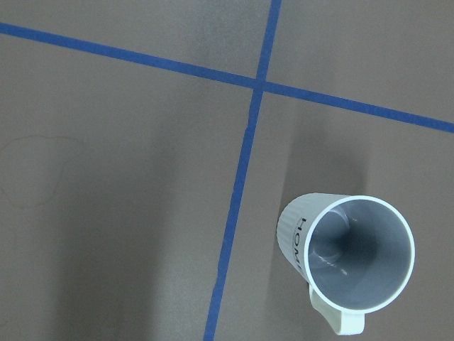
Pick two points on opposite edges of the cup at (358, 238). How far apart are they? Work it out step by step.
Actual size: about 8.0 cm
Edges: (307, 283), (394, 208)
Size in the image = sqrt((394 - 307)^2 + (283 - 208)^2) = 115 px
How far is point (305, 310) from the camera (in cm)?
32.1
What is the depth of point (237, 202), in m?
0.317
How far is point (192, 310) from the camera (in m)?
0.313
